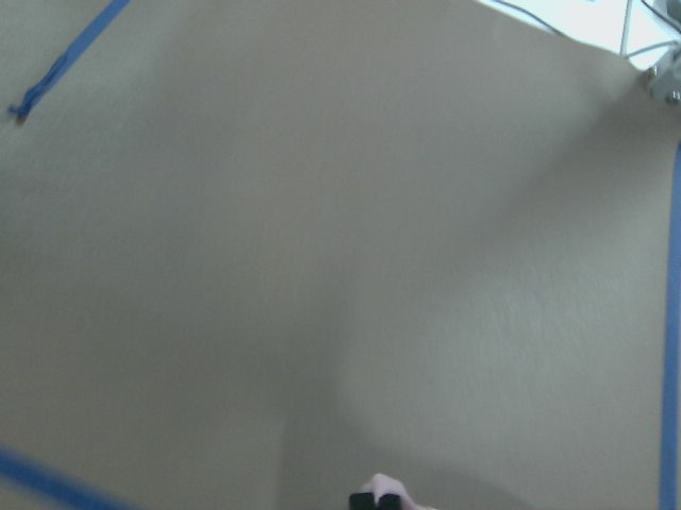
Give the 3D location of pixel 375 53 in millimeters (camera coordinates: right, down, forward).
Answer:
(23, -140, 340)

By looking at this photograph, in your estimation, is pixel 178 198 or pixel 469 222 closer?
pixel 178 198

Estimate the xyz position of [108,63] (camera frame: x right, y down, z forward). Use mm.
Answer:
(-140, -117, 297)

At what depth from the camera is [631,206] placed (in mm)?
324

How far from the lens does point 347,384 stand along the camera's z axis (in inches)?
9.49

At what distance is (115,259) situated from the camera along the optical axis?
248 millimetres

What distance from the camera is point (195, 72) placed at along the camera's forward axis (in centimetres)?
30.5

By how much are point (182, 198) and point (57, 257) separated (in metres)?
0.067

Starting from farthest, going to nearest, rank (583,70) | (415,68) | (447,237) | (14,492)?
(583,70)
(415,68)
(447,237)
(14,492)

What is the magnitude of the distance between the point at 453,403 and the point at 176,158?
0.199 metres

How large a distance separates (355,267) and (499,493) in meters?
0.130

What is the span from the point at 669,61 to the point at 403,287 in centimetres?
26.9

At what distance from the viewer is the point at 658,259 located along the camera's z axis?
1.017 ft

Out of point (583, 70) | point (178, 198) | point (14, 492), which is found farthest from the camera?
point (583, 70)

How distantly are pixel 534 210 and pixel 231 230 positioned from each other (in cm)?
18.5

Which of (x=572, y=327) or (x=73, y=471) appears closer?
(x=73, y=471)

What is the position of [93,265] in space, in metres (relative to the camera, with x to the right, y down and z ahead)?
(-0.122, 0.004, 0.244)

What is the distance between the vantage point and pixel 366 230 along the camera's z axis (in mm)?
280

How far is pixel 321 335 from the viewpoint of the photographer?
25.0 centimetres

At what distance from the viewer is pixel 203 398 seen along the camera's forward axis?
22.7cm

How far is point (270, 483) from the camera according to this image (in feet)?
0.710

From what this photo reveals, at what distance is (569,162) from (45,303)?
12.57 inches

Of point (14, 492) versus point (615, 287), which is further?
point (615, 287)
